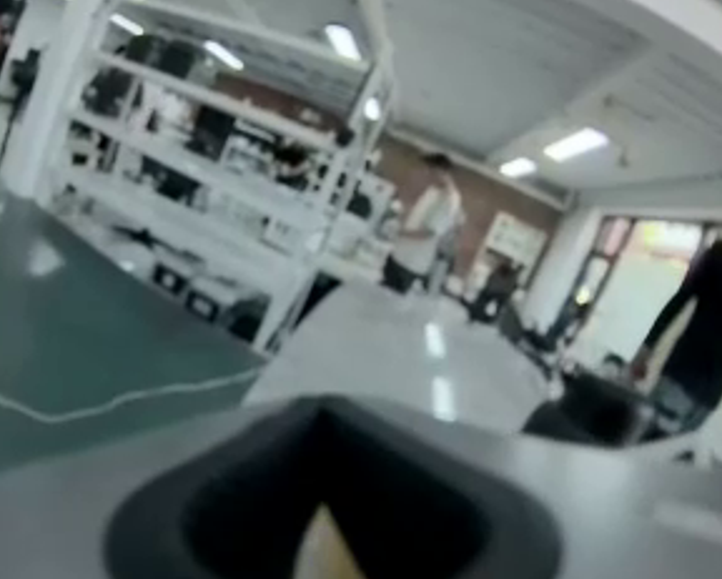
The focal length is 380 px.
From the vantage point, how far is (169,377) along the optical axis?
55.40 inches

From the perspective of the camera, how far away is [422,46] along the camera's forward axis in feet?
10.214

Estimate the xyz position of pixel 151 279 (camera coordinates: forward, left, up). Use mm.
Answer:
(2074, 1253, 25)

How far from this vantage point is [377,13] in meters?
2.600

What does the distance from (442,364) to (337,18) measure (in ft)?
12.002

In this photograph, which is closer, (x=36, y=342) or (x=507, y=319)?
(x=36, y=342)

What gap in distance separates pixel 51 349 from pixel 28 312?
9.63 inches

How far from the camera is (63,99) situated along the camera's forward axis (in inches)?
68.90

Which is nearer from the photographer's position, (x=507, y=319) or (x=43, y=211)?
(x=43, y=211)

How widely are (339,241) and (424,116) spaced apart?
3.795 m

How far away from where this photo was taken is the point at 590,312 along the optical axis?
15.932ft

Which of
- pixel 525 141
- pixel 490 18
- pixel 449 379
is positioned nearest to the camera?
pixel 449 379

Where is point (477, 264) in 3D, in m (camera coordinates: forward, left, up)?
(5.994, -1.869, 0.368)

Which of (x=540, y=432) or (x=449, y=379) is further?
(x=449, y=379)

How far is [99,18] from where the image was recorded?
1.623 m

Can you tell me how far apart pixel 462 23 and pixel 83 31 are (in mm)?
2739

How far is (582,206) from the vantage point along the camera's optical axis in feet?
17.371

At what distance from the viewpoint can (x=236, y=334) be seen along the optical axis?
2.141 metres

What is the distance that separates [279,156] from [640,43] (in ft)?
16.034

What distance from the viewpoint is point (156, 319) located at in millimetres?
1694

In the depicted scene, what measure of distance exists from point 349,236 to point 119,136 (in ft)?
5.290

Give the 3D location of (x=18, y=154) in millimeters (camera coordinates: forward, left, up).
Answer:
(1797, 2272, 806)

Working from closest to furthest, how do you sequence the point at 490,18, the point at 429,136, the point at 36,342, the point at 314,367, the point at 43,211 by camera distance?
the point at 314,367 → the point at 36,342 → the point at 43,211 → the point at 490,18 → the point at 429,136
